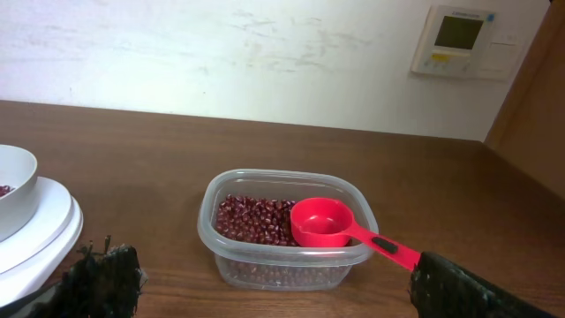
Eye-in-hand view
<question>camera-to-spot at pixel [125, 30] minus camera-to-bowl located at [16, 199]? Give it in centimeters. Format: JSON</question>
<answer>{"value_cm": 28.8}</answer>
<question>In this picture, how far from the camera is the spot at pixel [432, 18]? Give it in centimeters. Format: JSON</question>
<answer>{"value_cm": 53.6}</answer>
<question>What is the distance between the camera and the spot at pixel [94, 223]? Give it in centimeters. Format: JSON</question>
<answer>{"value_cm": 32.0}</answer>
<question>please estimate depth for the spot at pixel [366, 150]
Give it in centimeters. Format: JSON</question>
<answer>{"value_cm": 56.6}</answer>
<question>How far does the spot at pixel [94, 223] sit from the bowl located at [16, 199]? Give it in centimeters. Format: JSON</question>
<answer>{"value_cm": 9.7}</answer>
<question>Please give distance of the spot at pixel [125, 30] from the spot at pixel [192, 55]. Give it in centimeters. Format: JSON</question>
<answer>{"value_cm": 12.2}</answer>
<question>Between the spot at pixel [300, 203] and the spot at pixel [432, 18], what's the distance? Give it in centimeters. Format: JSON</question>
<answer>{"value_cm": 47.8}</answer>
